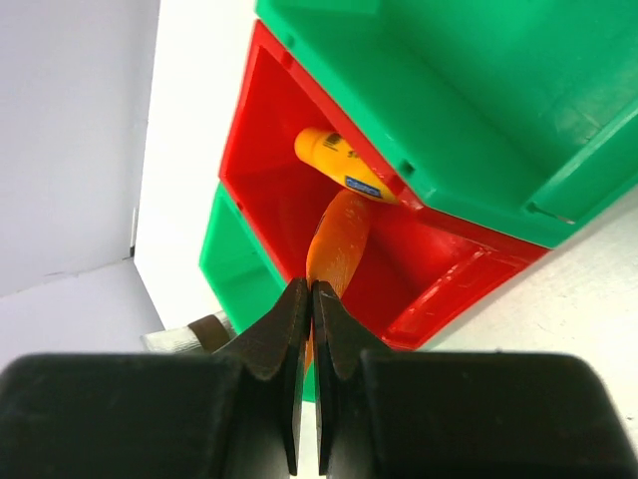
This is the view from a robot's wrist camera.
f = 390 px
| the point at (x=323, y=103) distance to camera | 18.4 centimeters |
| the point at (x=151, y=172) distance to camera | 66.6 centimeters |
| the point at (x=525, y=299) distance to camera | 21.6 centimeters |
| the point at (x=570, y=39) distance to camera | 16.6 centimeters |
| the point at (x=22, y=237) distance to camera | 73.9 centimeters |
